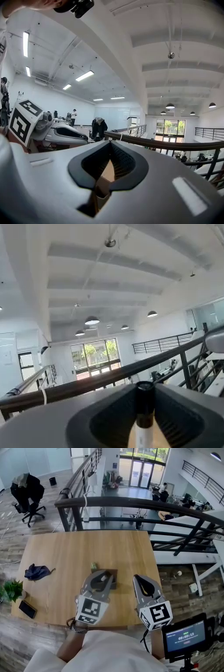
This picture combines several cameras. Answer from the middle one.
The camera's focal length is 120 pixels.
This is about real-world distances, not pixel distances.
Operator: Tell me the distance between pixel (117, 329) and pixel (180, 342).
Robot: Roughly 3.44 meters.
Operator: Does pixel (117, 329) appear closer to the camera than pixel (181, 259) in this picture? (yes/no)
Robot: No.
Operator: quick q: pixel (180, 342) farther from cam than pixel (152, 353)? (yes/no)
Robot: No.
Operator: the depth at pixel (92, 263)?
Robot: Roughly 3.21 meters.
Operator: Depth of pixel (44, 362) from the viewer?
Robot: Roughly 4.51 meters.
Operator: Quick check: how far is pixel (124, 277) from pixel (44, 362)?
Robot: Roughly 4.40 meters.
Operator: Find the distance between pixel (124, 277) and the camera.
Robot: Roughly 4.23 meters.
